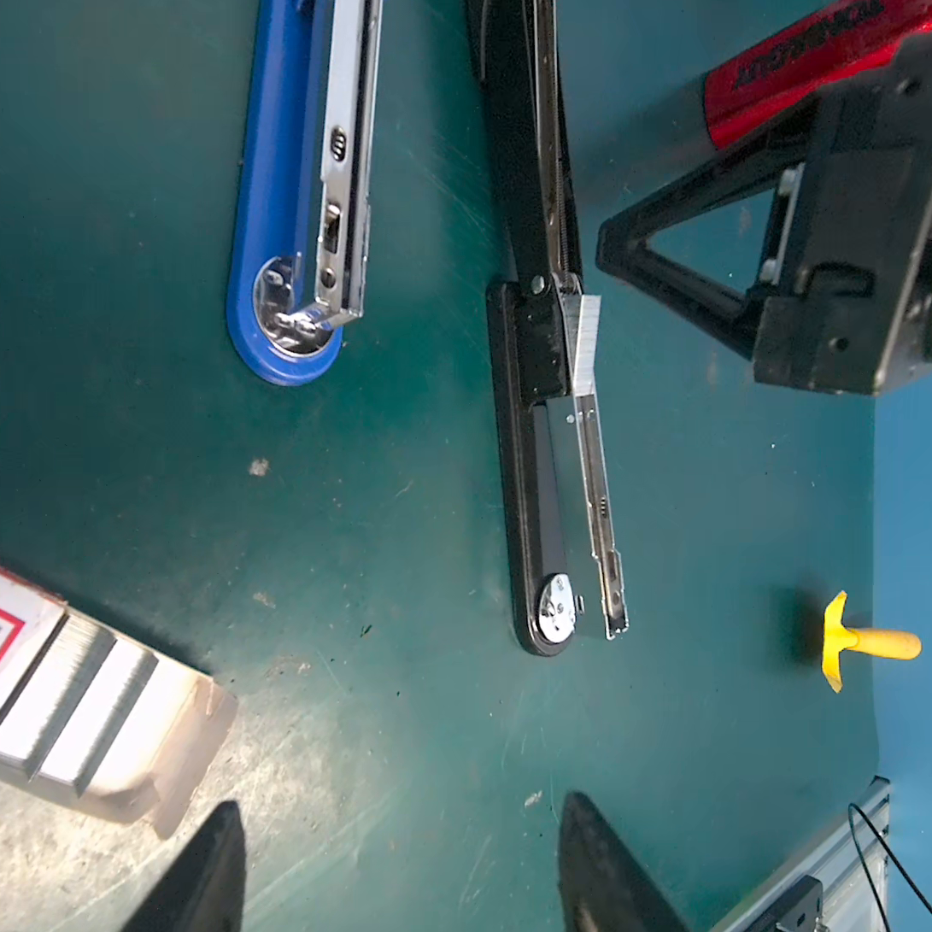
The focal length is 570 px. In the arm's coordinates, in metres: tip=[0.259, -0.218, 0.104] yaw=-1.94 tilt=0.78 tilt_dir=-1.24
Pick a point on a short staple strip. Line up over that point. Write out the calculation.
Short staple strip: pixel (583, 344)
Where the gripper would land: (208, 676)
Error right in the image ≈ 0.131 m
Error up in the image ≈ 0.100 m
Image right, in the arm's axes = (cos(yaw), sin(yaw)) = (cos(-1.94), sin(-1.94)) = (-0.361, -0.933)
Image up, in the arm's axes = (-sin(yaw), cos(yaw)) = (0.933, -0.361)
Move = error right · image right + error up · image up = 0.131 · (-0.361, -0.933) + 0.100 · (0.933, -0.361) = (0.046, -0.158) m
Target = tip + move = (0.259, -0.218) + (0.046, -0.158) = (0.305, -0.376) m
Length of the move = √(0.046² + (-0.158)²) = 0.165 m
Lined up to begin with (within 0.02 m)? 0.165 ≥ 0.02, so no
